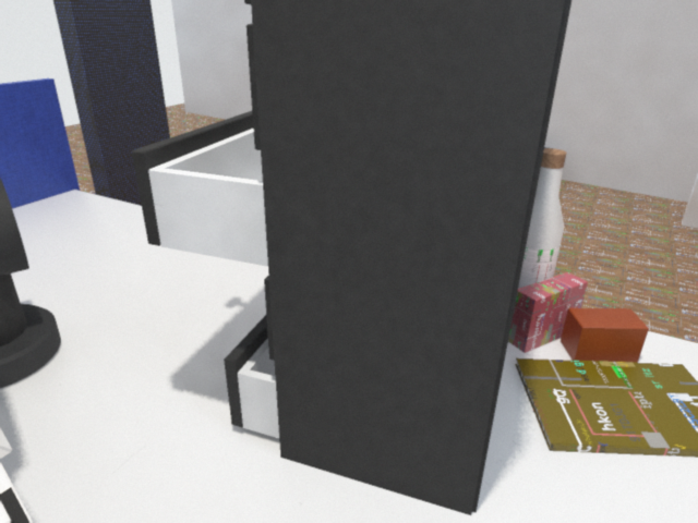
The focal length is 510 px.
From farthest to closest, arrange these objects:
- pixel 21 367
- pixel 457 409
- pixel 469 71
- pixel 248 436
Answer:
pixel 21 367 → pixel 248 436 → pixel 457 409 → pixel 469 71

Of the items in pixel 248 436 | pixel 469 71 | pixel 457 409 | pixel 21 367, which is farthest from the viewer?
pixel 21 367

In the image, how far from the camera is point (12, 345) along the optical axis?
1.882 ft

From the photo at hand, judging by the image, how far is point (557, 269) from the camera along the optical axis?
2.295 metres

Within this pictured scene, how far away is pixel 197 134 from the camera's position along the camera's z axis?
46.1 centimetres

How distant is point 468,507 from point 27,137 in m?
1.083

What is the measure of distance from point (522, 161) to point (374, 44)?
0.110 metres

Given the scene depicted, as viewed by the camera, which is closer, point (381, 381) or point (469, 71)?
point (469, 71)

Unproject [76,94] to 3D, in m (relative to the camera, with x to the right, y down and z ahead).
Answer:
(-0.880, -0.541, 1.644)

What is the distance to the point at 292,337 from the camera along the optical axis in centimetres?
41.2

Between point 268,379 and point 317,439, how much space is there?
0.069m

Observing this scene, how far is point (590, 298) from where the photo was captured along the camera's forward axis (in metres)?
2.073

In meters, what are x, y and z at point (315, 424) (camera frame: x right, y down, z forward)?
(-0.029, 0.143, 0.445)

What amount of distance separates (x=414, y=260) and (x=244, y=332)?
37.8cm

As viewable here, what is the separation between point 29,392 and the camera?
55.6 centimetres

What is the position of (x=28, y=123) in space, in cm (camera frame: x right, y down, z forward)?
(-65.5, -28.2, 104.0)

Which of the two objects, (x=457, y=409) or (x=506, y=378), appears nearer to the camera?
(x=457, y=409)

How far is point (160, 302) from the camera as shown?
72.9 centimetres

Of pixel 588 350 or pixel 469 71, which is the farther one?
pixel 588 350

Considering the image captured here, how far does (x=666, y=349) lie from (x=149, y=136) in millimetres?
1757

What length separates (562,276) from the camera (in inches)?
25.68

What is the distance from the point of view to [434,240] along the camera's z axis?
0.334m

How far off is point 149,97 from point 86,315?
4.448ft
